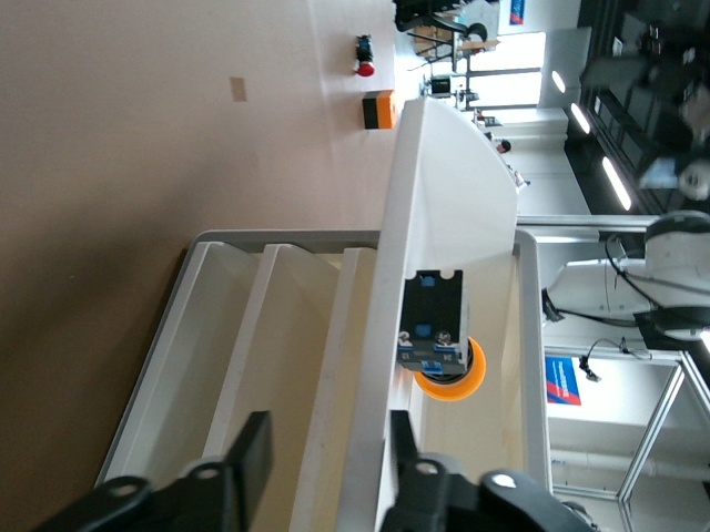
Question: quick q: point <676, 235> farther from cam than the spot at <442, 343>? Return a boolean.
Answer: True

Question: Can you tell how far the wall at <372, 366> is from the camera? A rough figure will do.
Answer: ~16 centimetres

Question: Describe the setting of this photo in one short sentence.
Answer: It is an indoor workspace that looks like a robotics lab.

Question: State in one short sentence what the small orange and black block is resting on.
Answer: The orange and black block is on a smooth brown surface.

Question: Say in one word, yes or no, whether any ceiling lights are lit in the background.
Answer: Yes

